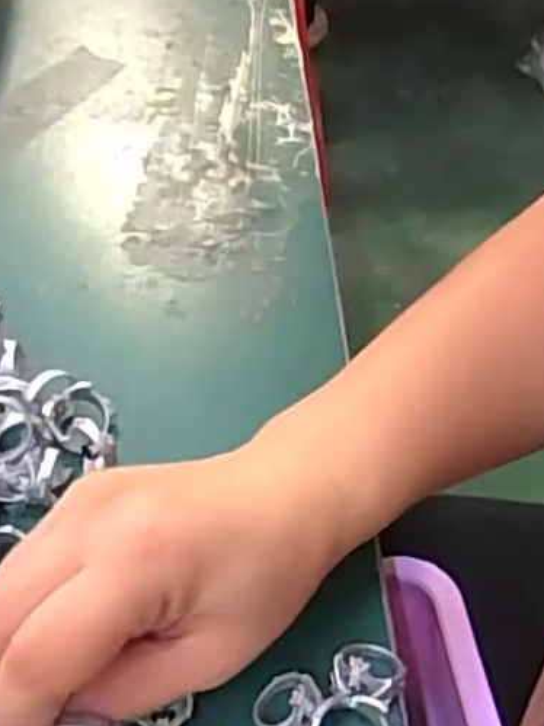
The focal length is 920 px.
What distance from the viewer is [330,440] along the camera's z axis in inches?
11.72

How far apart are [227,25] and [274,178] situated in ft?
0.59

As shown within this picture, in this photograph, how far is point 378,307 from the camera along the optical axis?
52.47 inches

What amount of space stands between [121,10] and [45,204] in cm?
20.7

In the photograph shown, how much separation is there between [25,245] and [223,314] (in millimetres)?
114

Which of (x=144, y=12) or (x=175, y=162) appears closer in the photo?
(x=175, y=162)

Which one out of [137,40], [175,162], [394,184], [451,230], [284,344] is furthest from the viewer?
[394,184]

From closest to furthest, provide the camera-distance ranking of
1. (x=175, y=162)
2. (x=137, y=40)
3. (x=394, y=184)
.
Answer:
(x=175, y=162) → (x=137, y=40) → (x=394, y=184)

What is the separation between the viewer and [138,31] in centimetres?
63.0

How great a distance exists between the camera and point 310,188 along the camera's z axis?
1.644ft

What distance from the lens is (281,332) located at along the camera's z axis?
0.43 m

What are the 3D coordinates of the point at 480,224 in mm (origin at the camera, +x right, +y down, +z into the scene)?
(354, -233, 1538)

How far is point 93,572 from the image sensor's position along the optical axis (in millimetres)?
241

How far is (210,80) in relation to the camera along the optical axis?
587mm

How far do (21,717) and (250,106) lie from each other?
0.41 m

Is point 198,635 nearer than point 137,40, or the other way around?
point 198,635

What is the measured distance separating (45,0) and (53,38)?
0.199 feet

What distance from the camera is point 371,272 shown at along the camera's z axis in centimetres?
137.9

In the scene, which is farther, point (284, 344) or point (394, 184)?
point (394, 184)

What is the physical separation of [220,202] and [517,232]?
0.18 metres

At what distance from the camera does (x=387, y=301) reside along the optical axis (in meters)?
1.34

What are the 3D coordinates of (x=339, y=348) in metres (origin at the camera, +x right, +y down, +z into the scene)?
(0.032, -0.007, 0.426)

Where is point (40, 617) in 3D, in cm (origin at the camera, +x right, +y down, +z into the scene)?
(-5.9, 6.5, 23.8)
